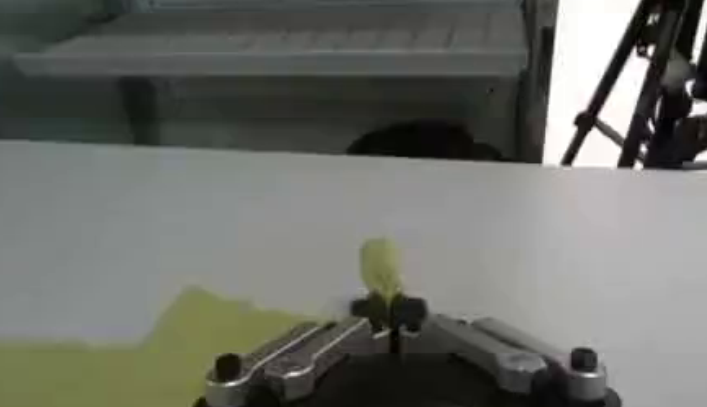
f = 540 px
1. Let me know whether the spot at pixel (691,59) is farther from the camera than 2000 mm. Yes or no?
No
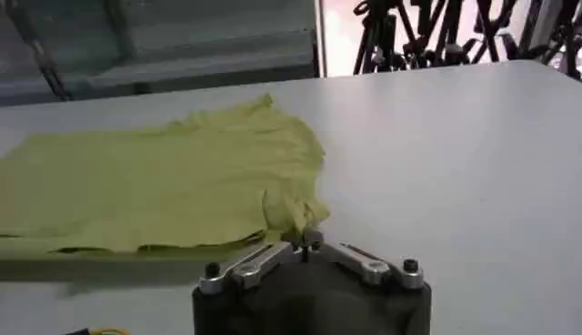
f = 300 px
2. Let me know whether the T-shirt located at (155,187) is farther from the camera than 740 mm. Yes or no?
No
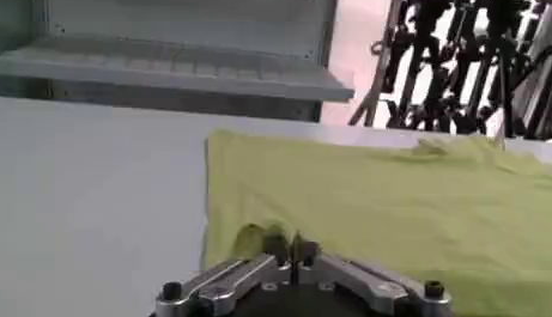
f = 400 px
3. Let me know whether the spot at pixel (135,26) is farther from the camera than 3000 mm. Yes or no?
No
